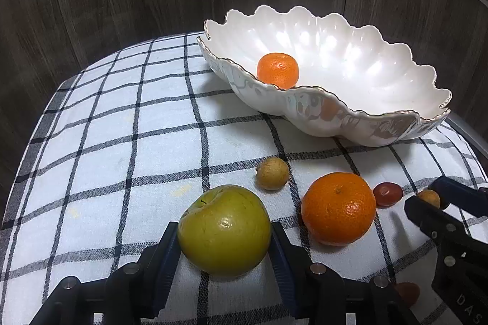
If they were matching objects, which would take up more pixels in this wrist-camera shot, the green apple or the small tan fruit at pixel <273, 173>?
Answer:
the green apple
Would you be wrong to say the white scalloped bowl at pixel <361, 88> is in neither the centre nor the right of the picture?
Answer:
yes
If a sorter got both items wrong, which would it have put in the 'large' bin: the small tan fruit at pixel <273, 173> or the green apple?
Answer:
the small tan fruit
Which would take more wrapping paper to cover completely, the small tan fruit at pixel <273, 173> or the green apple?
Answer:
the green apple
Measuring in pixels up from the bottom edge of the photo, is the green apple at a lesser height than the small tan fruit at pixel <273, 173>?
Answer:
yes
